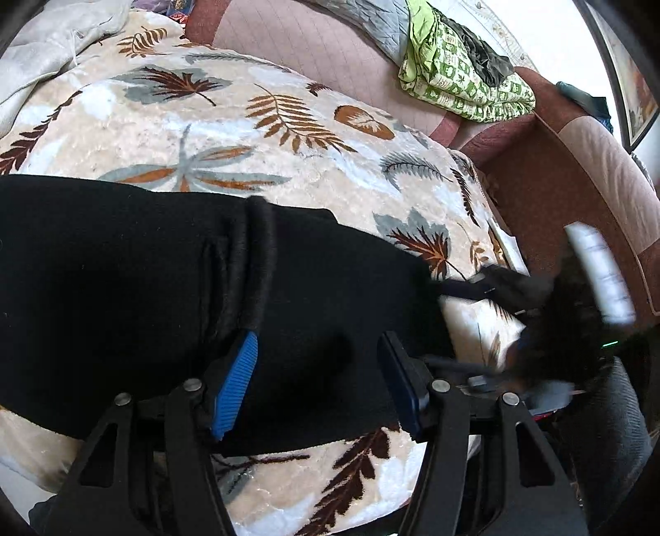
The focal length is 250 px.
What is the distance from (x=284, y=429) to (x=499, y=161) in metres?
0.909

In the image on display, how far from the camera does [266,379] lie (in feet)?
0.379

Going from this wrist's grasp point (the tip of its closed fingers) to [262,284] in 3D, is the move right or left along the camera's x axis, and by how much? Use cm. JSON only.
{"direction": "left", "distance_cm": 2.8}

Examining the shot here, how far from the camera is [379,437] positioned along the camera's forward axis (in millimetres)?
143

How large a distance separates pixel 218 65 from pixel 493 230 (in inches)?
24.23

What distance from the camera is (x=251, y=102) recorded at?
0.261 metres

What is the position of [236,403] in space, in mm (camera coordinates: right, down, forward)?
(-30, 49, 81)

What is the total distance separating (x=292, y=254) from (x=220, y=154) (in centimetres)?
12.5

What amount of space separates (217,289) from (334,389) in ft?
0.269

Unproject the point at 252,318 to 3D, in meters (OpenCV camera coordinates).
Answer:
(-0.032, 0.024, 0.120)

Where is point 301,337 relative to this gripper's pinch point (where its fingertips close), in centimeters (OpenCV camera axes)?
(-0.9, 0.1, 0.2)

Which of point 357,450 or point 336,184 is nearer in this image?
point 357,450

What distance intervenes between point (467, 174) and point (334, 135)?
0.469 metres

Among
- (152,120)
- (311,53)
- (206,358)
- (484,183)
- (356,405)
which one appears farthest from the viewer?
(484,183)

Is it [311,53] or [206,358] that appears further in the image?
[311,53]

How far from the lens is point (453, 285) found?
184 millimetres

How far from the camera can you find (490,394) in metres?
0.122

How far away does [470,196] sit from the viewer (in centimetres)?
48.8

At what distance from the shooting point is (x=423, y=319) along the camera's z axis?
184 mm

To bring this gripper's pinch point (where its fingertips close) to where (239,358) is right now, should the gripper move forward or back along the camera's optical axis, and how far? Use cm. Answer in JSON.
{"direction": "back", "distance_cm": 3.6}

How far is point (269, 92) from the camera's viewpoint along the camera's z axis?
29.6 centimetres

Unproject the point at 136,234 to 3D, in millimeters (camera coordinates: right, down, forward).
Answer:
(-92, -18, 104)

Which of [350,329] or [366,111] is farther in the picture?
[366,111]

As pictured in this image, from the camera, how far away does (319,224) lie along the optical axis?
0.164 m

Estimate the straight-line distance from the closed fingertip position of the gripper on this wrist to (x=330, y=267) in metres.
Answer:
0.045

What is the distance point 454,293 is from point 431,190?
9.57 inches

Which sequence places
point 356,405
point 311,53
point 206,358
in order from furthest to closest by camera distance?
1. point 311,53
2. point 356,405
3. point 206,358
